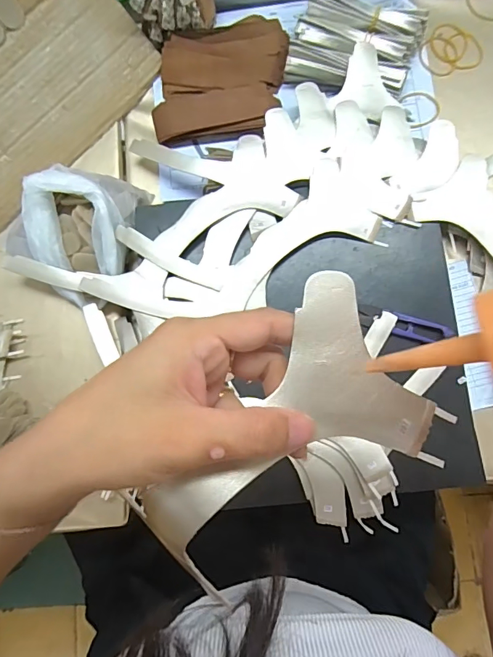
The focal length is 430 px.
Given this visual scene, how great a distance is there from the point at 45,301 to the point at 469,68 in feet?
1.701

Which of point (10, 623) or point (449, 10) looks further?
point (10, 623)

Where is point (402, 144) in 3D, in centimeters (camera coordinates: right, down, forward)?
(15.4, -18.3, 42.6)

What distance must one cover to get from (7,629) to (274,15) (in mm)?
1398

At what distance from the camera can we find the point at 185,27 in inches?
18.13

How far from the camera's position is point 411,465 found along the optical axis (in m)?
0.390

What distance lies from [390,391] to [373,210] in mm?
273

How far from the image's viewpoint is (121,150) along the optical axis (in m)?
0.479

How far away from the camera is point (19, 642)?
1.083 m

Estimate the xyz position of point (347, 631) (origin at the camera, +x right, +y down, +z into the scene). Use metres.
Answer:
(0.058, 0.173, 0.246)

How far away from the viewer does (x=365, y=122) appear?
43.4cm

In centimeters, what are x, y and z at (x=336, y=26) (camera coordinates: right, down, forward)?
(9.4, -31.5, 44.8)

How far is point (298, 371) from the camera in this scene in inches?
7.56

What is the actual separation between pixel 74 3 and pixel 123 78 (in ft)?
0.257

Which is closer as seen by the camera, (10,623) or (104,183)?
(104,183)

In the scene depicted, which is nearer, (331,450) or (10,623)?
(331,450)

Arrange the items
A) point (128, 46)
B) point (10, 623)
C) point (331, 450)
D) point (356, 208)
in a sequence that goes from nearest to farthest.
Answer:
point (331, 450) → point (356, 208) → point (128, 46) → point (10, 623)

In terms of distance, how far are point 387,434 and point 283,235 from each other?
26.6cm

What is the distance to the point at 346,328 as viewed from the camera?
0.196 meters

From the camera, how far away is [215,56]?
0.455 meters

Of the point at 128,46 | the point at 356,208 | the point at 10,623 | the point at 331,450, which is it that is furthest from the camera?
the point at 10,623

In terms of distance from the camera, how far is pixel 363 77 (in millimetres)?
437

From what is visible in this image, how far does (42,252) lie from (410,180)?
0.368 m
